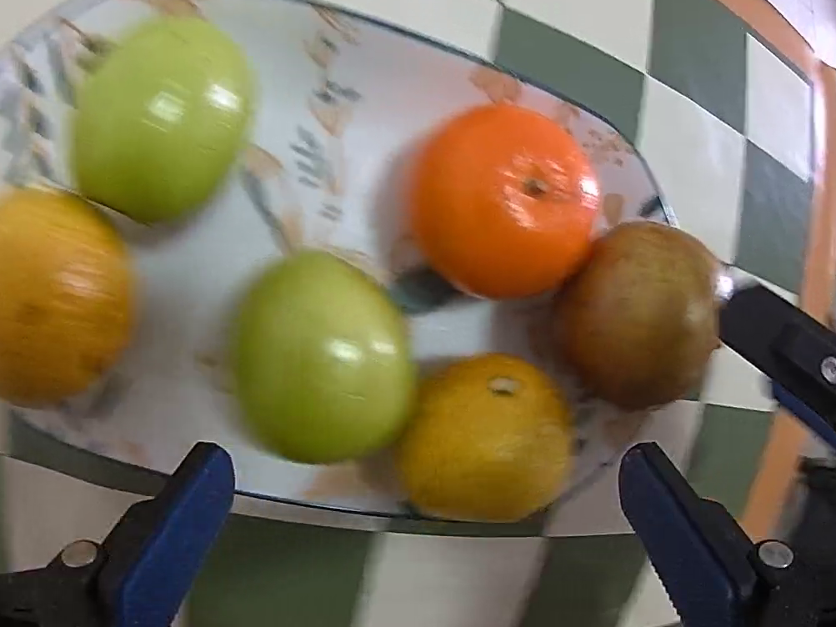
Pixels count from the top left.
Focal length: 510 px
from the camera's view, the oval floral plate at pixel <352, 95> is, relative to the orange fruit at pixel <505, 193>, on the left.
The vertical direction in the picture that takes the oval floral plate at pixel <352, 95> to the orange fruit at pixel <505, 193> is down.
